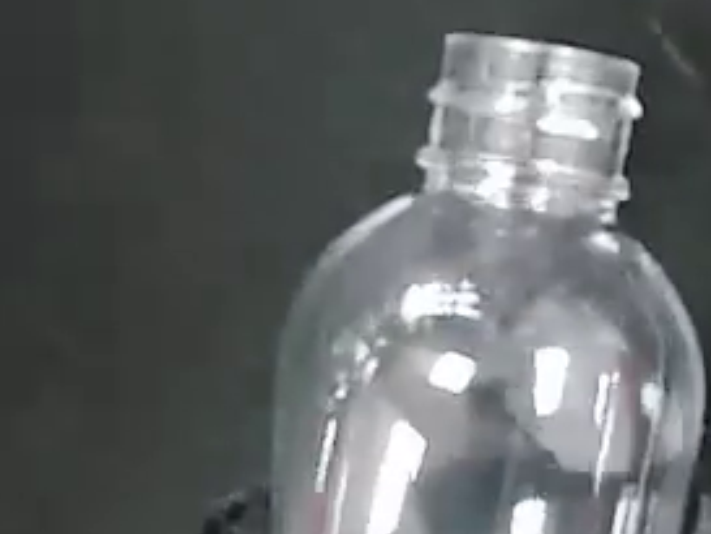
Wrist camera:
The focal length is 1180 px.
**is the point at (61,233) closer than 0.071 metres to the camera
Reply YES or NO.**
NO

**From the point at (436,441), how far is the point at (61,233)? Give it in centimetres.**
5.0

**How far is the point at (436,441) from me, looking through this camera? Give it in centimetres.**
10.1

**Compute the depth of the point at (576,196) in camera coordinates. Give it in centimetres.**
10.5

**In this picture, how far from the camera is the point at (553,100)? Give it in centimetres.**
10.4

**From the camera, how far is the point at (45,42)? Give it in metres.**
0.124

